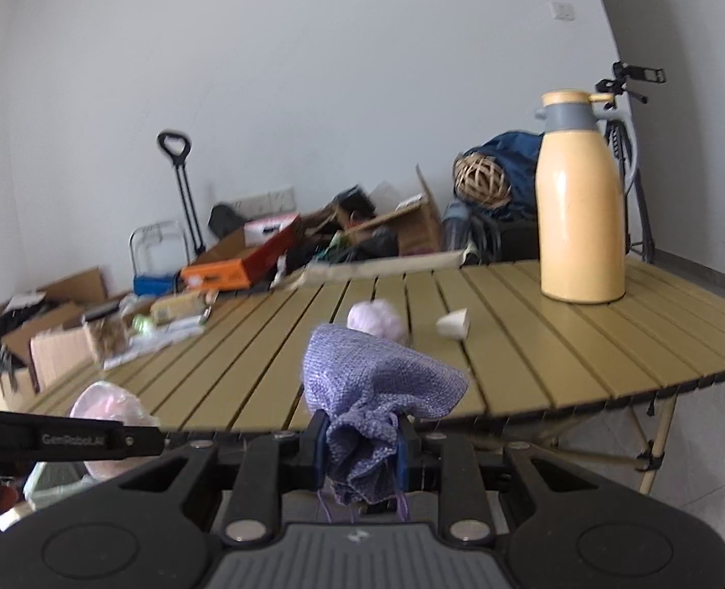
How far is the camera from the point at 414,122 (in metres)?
1.260

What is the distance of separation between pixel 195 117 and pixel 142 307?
80.1cm

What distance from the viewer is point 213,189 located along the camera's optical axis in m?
1.375

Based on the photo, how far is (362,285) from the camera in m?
0.780

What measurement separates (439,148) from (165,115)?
1108mm

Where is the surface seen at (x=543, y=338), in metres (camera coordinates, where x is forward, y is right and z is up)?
(0.413, 0.214, -0.049)

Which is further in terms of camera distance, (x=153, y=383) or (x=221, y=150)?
(x=221, y=150)

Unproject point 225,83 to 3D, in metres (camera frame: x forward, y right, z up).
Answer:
(1.265, -0.531, 0.840)

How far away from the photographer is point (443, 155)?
4.189 feet

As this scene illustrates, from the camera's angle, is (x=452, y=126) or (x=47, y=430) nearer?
(x=47, y=430)

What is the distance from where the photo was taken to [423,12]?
1.147 meters

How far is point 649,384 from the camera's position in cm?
27.6

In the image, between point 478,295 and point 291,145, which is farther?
point 291,145

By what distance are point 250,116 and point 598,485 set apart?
150.8 cm

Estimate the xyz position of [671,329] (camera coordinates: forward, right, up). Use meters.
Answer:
(0.362, 0.390, -0.034)

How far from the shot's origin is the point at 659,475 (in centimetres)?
63.9

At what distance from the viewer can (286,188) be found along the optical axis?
1359 mm

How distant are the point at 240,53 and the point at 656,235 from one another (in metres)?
2.842

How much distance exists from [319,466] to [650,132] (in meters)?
2.989

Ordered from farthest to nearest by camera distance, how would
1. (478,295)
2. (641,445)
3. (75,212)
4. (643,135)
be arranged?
(643,135)
(75,212)
(478,295)
(641,445)

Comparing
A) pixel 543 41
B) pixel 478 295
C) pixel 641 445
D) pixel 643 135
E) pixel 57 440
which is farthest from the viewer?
pixel 643 135

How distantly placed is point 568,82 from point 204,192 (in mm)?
1491

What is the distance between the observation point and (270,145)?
1.321 m
